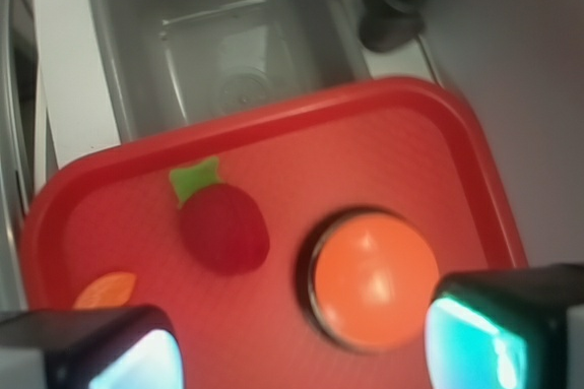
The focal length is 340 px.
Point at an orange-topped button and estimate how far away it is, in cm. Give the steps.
Position in the image: (374, 277)
Opposite edges: (348, 348), (392, 215)
Apparent size = sqrt((392 - 348)^2 + (348 - 215)^2) = 140 px
True size ≈ 7.6 cm
Depth = focal length * true size / apparent size = 340 * 7.6 / 140 = 18.5 cm
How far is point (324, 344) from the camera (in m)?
0.205
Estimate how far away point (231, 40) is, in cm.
28.4
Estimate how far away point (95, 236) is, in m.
0.200
